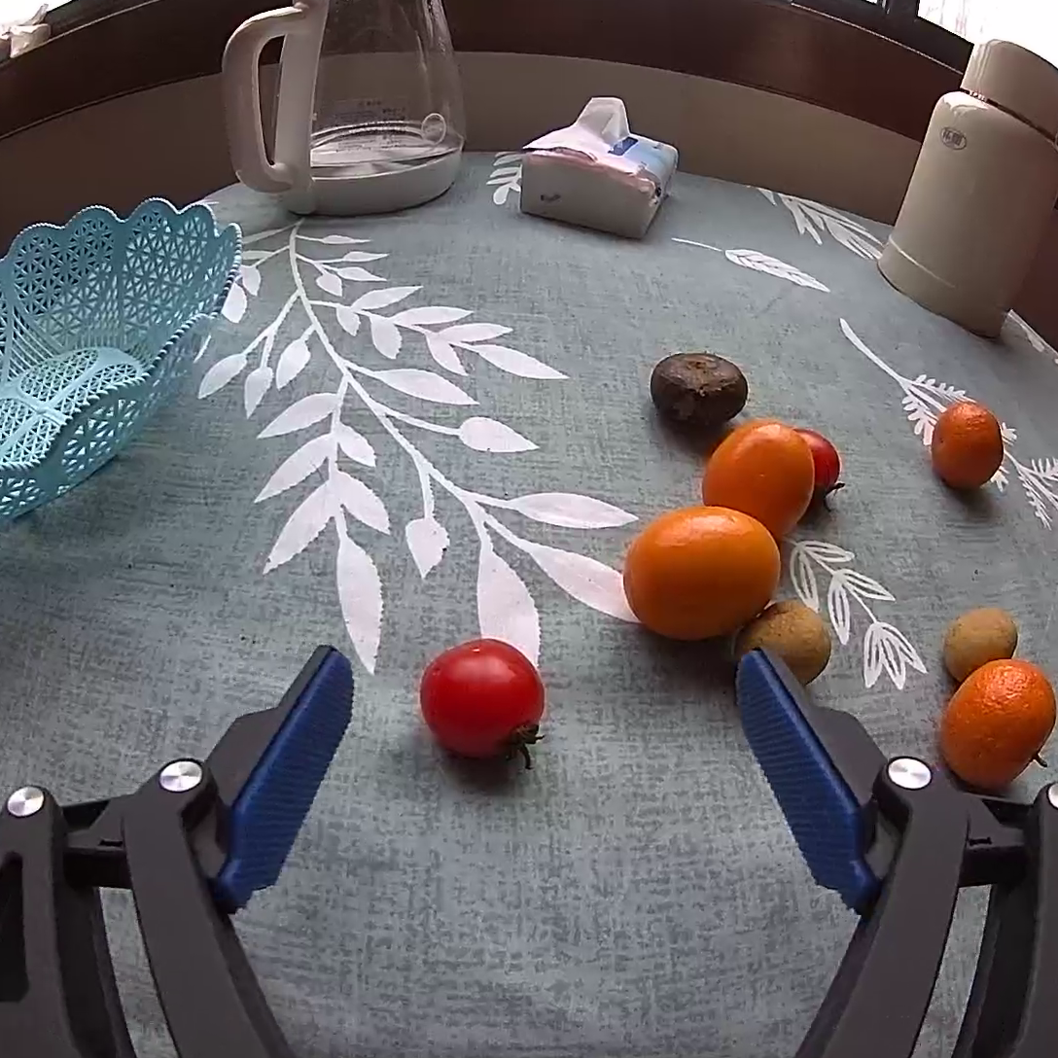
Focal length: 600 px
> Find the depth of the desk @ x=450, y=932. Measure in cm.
10.4cm
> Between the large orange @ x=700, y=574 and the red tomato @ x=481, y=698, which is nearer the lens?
The red tomato
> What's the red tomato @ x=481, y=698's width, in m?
0.029m
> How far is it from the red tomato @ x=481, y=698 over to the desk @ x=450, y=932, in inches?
2.2in
